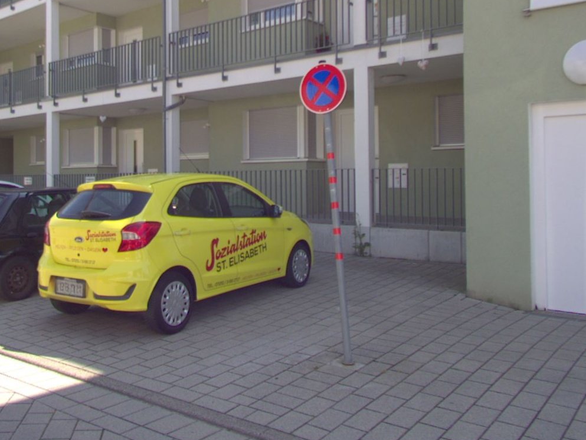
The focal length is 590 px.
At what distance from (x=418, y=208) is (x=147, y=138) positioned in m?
8.13

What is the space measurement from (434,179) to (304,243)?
4968 mm

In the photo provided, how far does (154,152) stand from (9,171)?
370 inches

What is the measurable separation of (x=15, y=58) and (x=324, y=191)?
13907mm

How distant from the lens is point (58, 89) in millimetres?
15215

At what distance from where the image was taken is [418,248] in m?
9.86

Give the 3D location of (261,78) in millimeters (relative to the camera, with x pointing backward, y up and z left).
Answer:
(-11240, 2641, 596)

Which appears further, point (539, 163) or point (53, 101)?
point (53, 101)

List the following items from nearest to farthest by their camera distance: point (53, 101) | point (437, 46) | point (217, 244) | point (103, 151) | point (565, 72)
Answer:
point (217, 244) → point (565, 72) → point (437, 46) → point (53, 101) → point (103, 151)

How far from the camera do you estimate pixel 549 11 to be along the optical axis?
6.70 metres

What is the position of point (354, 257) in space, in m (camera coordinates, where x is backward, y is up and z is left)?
(-10.40, -0.59, -1.02)

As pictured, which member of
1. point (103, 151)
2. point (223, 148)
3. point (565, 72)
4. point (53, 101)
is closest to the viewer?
point (565, 72)

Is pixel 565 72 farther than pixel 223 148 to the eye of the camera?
No

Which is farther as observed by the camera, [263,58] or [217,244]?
[263,58]

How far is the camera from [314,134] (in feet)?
43.5

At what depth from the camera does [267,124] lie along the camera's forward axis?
13410 mm

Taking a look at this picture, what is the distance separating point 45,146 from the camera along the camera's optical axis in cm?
1805

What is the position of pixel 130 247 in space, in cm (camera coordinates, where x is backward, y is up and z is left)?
(-534, -26, 150)

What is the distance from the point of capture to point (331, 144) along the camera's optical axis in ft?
43.2

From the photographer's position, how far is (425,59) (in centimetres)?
950

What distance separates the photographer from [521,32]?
6.87 meters

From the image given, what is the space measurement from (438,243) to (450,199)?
248 centimetres

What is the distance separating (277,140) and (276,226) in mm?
6277
